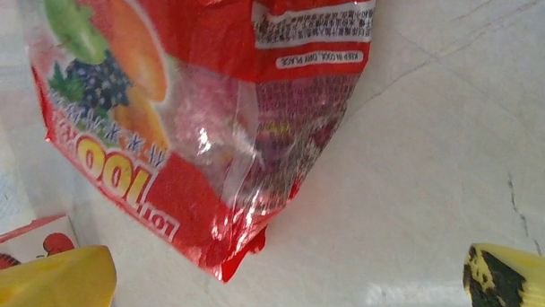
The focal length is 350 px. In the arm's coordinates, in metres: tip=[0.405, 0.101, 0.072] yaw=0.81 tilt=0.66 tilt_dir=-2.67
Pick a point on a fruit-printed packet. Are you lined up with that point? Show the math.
Fruit-printed packet: pixel (198, 43)
Going straight down, the gripper lands at: (374, 189)
Offset right in the image ≈ -0.028 m
Offset up in the image ≈ 0.057 m
Image right, in the arm's axes = (cos(yaw), sin(yaw)) = (cos(0.81), sin(0.81)) = (0.689, 0.724)
Image up, in the arm's axes = (-sin(yaw), cos(yaw)) = (-0.724, 0.689)
Move = offset right · image right + offset up · image up = -0.028 · (0.689, 0.724) + 0.057 · (-0.724, 0.689) = (-0.061, 0.019) m
New position = tip + move = (0.405, 0.101) + (-0.061, 0.019) = (0.344, 0.120) m
Length of the move = √((-0.061)² + 0.019²) = 0.064 m
Lined up (within 0.02 m)? 0.064 ≥ 0.02, so no
